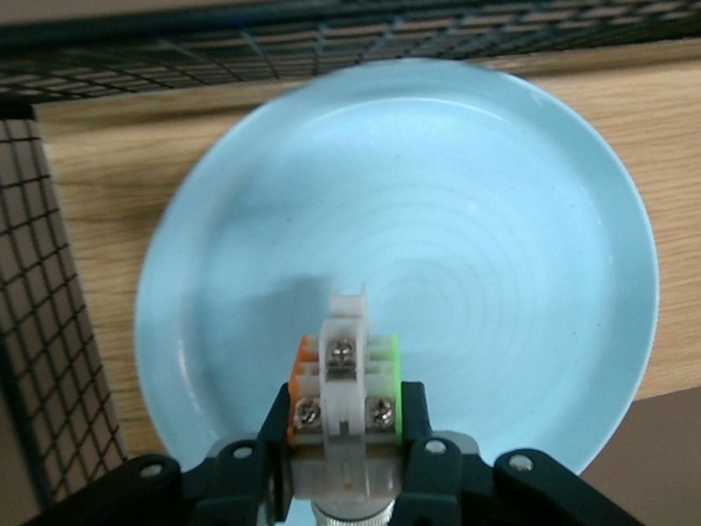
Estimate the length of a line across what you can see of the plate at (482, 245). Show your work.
Actual size ≈ 18.3 cm
Edges: (144, 261), (657, 269)
Size in the image = √((657 - 144)² + (269 - 261)²) = 513 px
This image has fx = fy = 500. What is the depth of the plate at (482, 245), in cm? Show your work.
Depth = focal length × actual size / size in the image = 500 × 18.3 / 513 = 17.8 cm
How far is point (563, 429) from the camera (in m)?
0.21
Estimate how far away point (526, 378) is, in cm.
20.6
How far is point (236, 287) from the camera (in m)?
0.17
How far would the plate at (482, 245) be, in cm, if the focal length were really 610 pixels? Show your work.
Depth = focal length × actual size / size in the image = 610 × 18.3 / 513 = 21.8 cm
